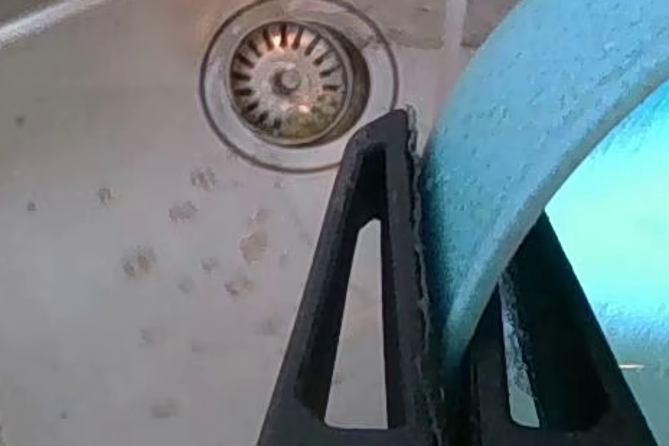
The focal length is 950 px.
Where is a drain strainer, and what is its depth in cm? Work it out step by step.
Pixel: (302, 58)
Edge pixels: (227, 145), (360, 13)
Size in the image = √((360 − 227)² + (145 − 13)²) = 187 px
Real size ≈ 11.7 cm
Distance = focal length × real size ÷ size in the image = 950 × 11.7 ÷ 187 = 59.4 cm
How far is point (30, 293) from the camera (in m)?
0.521
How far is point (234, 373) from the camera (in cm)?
50.8
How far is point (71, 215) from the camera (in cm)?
53.8
